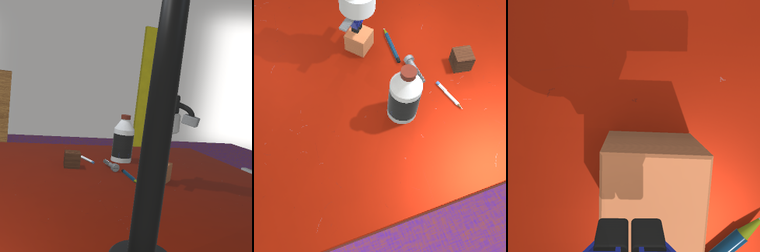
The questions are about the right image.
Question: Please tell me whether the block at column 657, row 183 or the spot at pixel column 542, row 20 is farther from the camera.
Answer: The spot at pixel column 542, row 20

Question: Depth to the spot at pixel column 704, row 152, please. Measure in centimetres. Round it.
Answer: 12 cm

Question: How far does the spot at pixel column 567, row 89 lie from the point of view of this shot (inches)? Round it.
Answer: 6 in

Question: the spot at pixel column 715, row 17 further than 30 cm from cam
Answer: No

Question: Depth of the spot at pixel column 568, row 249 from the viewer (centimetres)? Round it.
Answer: 18 cm

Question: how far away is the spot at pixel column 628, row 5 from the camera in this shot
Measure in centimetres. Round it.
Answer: 15 cm

